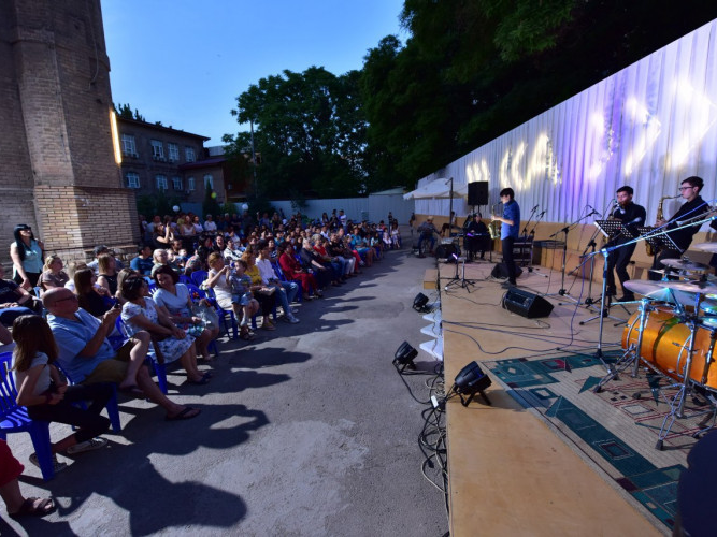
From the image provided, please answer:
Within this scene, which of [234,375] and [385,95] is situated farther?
[385,95]

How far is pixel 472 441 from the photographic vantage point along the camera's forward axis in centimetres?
237

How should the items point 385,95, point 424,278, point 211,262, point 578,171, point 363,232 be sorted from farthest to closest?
point 385,95 > point 363,232 > point 424,278 > point 578,171 > point 211,262

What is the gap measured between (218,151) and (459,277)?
4057 cm

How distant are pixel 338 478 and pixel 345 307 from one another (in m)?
4.79

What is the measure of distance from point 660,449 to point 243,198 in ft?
112

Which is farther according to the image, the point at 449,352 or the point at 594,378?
the point at 449,352

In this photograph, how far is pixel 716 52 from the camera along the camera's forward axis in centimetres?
466

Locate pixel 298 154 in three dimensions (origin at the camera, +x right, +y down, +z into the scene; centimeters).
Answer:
(-520, -991, 3112)

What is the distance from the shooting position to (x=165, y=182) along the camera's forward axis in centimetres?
3011

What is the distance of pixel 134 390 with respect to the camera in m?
3.42

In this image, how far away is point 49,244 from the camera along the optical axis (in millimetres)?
8043

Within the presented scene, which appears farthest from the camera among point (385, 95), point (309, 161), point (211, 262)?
point (309, 161)

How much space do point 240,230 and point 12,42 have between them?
9.38 m

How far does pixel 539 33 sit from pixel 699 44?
3.42m

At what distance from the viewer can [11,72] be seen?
27.4ft

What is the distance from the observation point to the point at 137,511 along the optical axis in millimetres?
2432

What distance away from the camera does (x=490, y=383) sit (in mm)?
2955

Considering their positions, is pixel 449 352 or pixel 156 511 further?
pixel 449 352

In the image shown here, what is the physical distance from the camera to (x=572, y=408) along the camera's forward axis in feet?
8.80

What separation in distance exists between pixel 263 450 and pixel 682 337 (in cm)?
340

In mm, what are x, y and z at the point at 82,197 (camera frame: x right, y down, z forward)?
(-6285, -1631, 8276)

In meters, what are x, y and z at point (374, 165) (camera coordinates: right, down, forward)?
(1.41, -9.00, 31.38)
